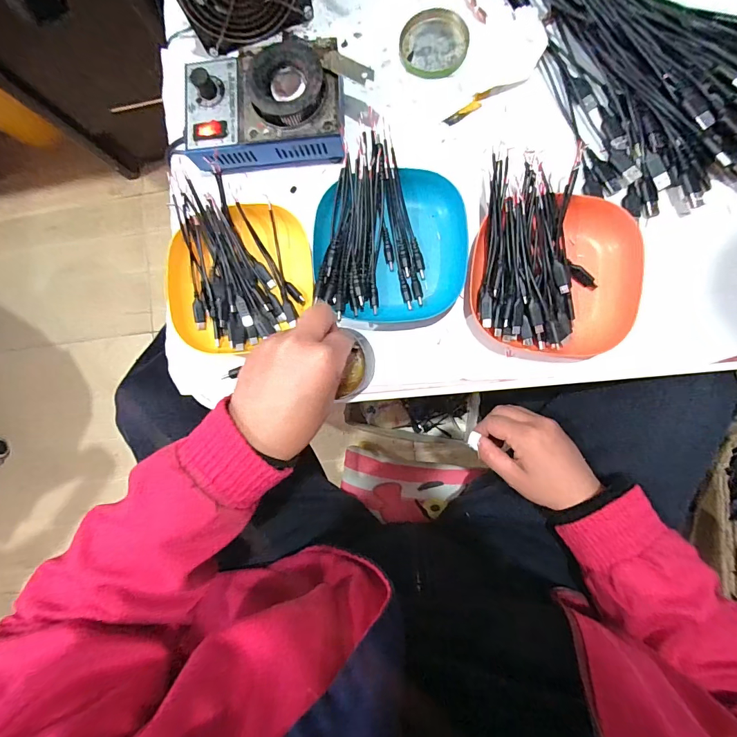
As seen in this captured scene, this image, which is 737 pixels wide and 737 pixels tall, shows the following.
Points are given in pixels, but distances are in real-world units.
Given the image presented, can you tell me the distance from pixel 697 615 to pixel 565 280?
0.28 meters

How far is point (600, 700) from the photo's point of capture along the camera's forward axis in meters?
0.20

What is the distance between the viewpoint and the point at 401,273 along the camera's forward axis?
38.0 cm

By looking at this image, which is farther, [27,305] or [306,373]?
[27,305]

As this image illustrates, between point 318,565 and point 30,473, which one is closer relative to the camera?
point 318,565

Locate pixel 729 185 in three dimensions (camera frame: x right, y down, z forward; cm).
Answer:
(32.8, -16.6, 36.3)

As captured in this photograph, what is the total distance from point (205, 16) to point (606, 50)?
378 millimetres

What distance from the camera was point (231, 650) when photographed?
0.25m

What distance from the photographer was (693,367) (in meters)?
0.35

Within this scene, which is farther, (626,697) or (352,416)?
(352,416)

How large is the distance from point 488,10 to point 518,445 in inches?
16.57

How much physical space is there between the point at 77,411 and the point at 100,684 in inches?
38.74

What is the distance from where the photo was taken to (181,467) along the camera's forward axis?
265mm

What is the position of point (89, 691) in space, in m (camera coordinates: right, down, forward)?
(-0.164, 0.190, 0.234)

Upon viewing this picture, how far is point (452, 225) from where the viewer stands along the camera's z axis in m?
0.36

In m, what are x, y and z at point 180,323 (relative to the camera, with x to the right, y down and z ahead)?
(-0.179, -0.043, 0.381)

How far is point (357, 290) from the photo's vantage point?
36.6 centimetres

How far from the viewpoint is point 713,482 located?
1.473 ft

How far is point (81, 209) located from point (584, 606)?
4.100 ft

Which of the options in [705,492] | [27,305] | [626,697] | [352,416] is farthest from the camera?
[27,305]

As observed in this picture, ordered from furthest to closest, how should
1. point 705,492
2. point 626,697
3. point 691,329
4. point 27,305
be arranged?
1. point 27,305
2. point 705,492
3. point 691,329
4. point 626,697

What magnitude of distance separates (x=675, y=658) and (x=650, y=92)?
0.47 metres

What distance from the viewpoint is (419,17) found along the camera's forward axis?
1.298 ft
